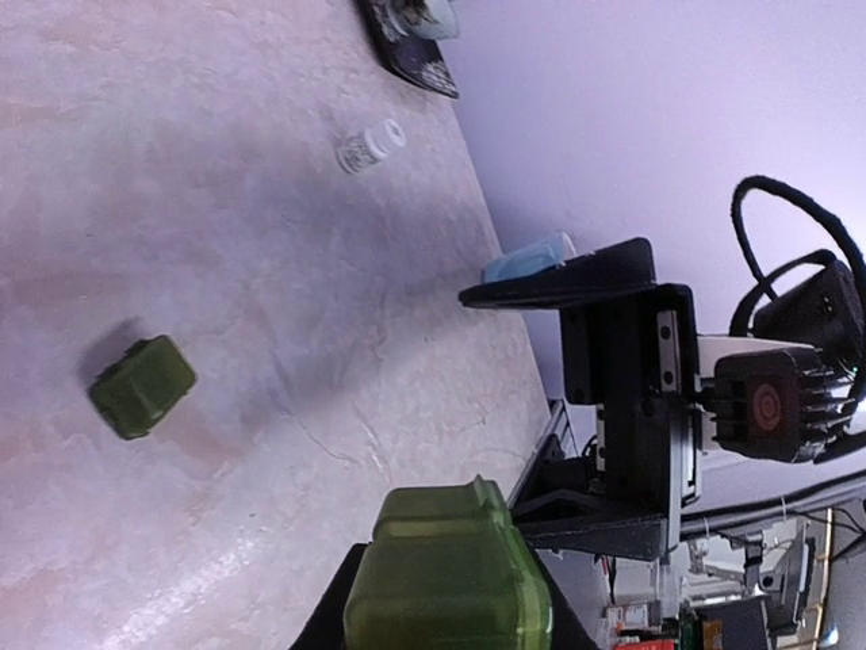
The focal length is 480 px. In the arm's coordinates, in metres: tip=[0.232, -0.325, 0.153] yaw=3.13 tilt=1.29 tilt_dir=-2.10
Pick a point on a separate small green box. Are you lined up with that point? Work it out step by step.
Separate small green box: pixel (137, 389)
Going straight down, the gripper lands at: (136, 543)
Gap right in the picture ≈ -0.022 m
Gap up in the picture ≈ 0.058 m
Picture right, in the arm's axes = (cos(yaw), sin(yaw)) = (cos(3.13), sin(3.13)) = (-1.000, 0.012)
Picture up, in the arm's axes = (-sin(yaw), cos(yaw)) = (-0.012, -1.000)
Move = gap right * picture right + gap up * picture up = -0.022 * (-1.000, 0.012) + 0.058 * (-0.012, -1.000) = (0.021, -0.058) m
New position = tip + move = (0.232, -0.325) + (0.021, -0.058) = (0.253, -0.383) m
Distance to move = sqrt(0.021^2 + (-0.058)^2) = 0.062 m
Lined up (within 0.02 m)? 0.062 >= 0.02, so no
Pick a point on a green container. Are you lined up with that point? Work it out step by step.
Green container: pixel (458, 585)
Going straight down, the gripper lands at: (136, 543)
Gap right in the picture ≈ -0.026 m (as if seen from straight overhead; perspective puts the point's pixel right of the landing spot)
Gap up in the picture ≈ -0.005 m
Picture right, in the arm's axes = (cos(yaw), sin(yaw)) = (cos(3.13), sin(3.13)) = (-1.000, 0.012)
Picture up, in the arm's axes = (-sin(yaw), cos(yaw)) = (-0.012, -1.000)
Move = gap right * picture right + gap up * picture up = -0.026 * (-1.000, 0.012) + (-0.005) * (-0.012, -1.000) = (0.026, 0.005) m
New position = tip + move = (0.232, -0.325) + (0.026, 0.005) = (0.258, -0.320) m
Distance to move = sqrt(0.026^2 + 0.005^2) = 0.026 m
Lined up (within 0.02 m)? 0.026 >= 0.02, so no
